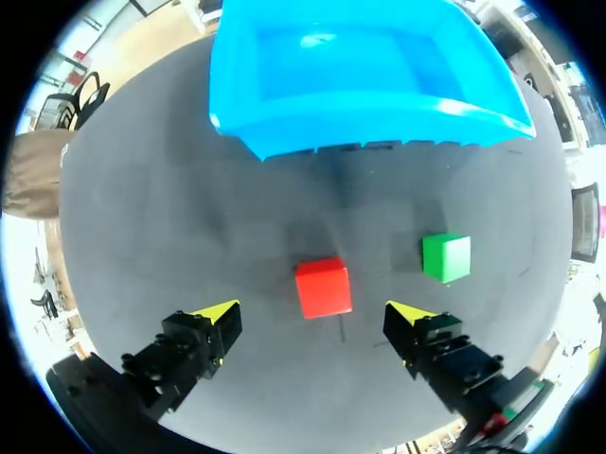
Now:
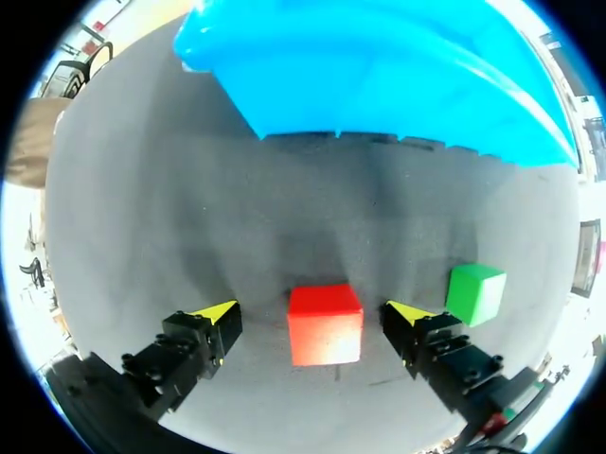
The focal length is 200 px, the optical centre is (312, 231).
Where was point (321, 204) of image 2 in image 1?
[311, 202]
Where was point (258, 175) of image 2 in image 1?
[264, 186]
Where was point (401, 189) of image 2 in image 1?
[369, 182]
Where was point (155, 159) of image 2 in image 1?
[178, 182]
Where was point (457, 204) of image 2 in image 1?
[420, 187]
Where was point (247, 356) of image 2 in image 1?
[268, 328]
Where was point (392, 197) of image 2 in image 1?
[362, 189]
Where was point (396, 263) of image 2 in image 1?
[373, 238]
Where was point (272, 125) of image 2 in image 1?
[269, 151]
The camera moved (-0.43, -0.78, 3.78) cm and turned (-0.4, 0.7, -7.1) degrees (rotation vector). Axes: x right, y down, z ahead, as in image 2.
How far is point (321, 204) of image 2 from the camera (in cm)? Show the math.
In image 1: (311, 202)
Lens distortion: small
With the camera's turn undone = (311, 202) rotated by (0.4, -0.7, 7.1) degrees = (312, 201)
Disparity in x = 312 - 321 = -9 px, too small to triangulate
Depth ~ 9.5 cm
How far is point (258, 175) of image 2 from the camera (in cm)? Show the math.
In image 1: (264, 186)
Lens distortion: small
With the camera's turn undone = (264, 186) rotated by (0.4, -0.7, 7.1) degrees = (267, 179)
Disparity in x = 267 - 258 = 9 px, too small to triangulate
Depth ~ 9.3 cm
